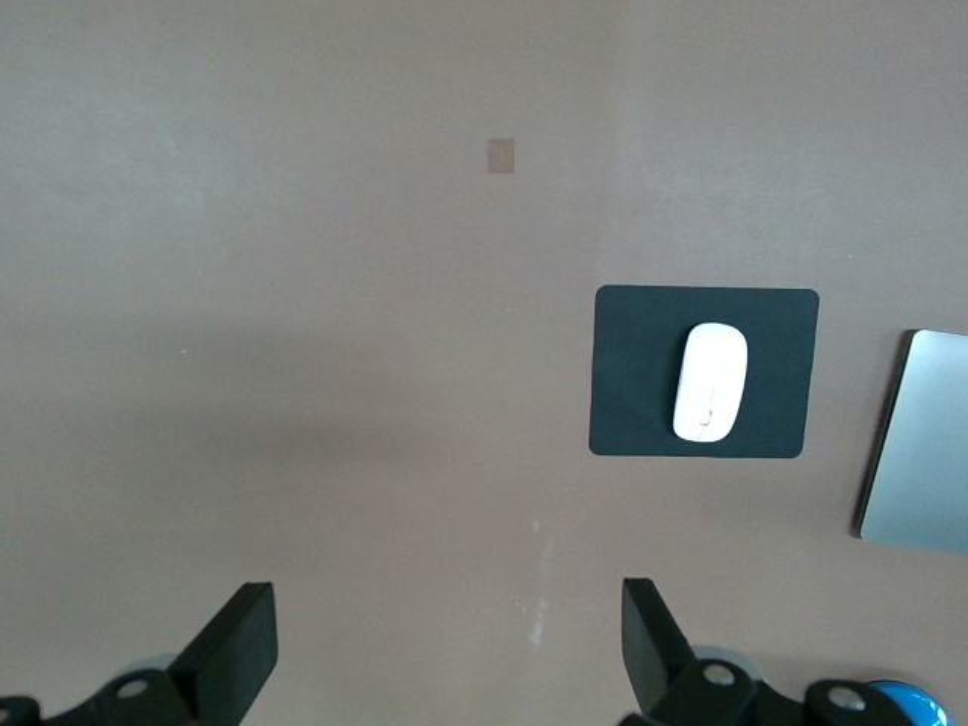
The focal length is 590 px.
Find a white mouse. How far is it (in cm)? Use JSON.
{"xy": [714, 359], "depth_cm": 53.2}
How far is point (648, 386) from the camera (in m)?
0.56
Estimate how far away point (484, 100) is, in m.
0.51
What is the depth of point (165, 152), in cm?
52.4
